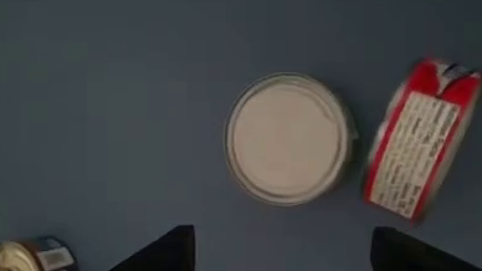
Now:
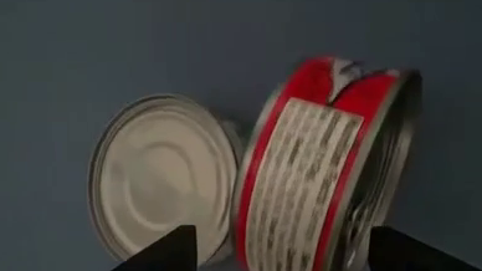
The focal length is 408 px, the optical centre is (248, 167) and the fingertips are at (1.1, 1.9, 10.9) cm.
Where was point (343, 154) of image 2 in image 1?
[447, 128]
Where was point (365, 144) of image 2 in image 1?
[462, 123]
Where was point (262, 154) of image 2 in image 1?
[394, 126]
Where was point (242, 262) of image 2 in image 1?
[367, 192]
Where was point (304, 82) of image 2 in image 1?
[421, 80]
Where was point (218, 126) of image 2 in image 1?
[332, 97]
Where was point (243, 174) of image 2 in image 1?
[379, 137]
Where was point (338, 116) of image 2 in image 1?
[444, 104]
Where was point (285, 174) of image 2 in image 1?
[409, 139]
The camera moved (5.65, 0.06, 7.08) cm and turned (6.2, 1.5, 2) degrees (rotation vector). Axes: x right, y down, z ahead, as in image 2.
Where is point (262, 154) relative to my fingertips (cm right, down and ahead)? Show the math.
Same point in image 1: (394, 126)
Lens distortion: small
With the camera's turn undone = (394, 126) rotated by (-6.2, -1.5, -2) degrees = (381, 166)
Disparity in x = 381 - 262 = 119 px
Pixels from centre = 381 - 248 = 133 px
Depth = (focal length * move right - pixels from centre * move ahead) / disparity = (408 * 5.65 - 133 * 7.08) / 119 = (2305.2 - 941.64) / 119 = 1363.56 / 119 = 11.5 cm
Right of the camera = (x - centre x) * depth / focal length = (262 - 248) * 11.5 / 408 = 0.4 cm
Down from the camera = (y - centre y) * depth / focal length = (154 - 167) * 11.5 / 408 = -0.4 cm
Offset = (right, down, depth) - fingertips = (0.4, -0.4, 11.5) - (1.1, 1.9, 10.9) = (-0.7, -2.3, 0.6) cm
Between the fingers? no
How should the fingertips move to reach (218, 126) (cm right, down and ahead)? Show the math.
Same point in image 1: (332, 97)
Lens distortion: small
With the camera's turn undone = (332, 97) rotated by (-6.2, -1.5, -2) degrees = (318, 139)
Disparity in x = 318 - 218 = 100 px
Pixels from centre = 318 - 248 = 70 px
Depth = (focal length * move right - pixels from centre * move ahead) / disparity = (408 * 5.65 - 70 * 7.08) / 100 = (2305.2 - 495.6) / 100 = 1809.6 / 100 = 18.1 cm
Right of the camera = (x - centre x) * depth / focal length = (218 - 248) * 18.1 / 408 = -1.3 cm
Down from the camera = (y - centre y) * depth / focal length = (126 - 167) * 18.1 / 408 = -1.8 cm
Offset = (right, down, depth) - fingertips = (-1.3, -1.8, 18.1) - (1.1, 1.9, 10.9) = (-2.4, -3.7, 7.2) cm
Between the fingers? no
